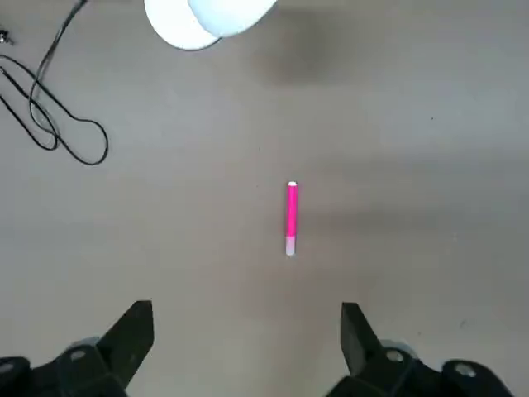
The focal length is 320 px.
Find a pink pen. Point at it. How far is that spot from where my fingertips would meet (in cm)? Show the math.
Where the fingertips would meet: at (249, 307), depth ≈ 15.6 cm
Pink pen: at (291, 217), depth ≈ 56.9 cm
Forward = object depth - fingertip depth = 56.9 - 15.6 = 41.3 cm
Right of the fingertips ≈ 5.3 cm
Down from the fingertips ≈ -2.6 cm
Total distance = sqrt(forward^2 + right^2 + down^2) = sqrt(41.3^2 + 5.3^2 + (-2.6)^2) = 41.7 cm
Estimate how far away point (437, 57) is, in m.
0.526
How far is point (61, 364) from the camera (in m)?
0.093
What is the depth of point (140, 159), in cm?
55.9
